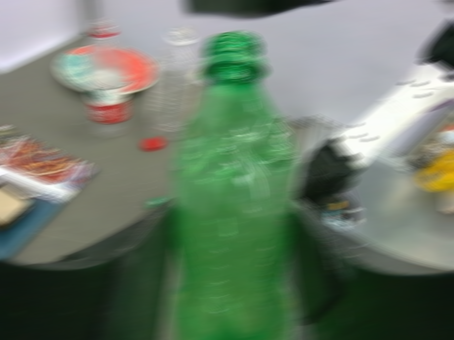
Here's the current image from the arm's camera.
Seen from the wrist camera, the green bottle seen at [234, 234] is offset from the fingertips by 0.1 cm right.
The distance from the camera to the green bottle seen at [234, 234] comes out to 11.1 cm.
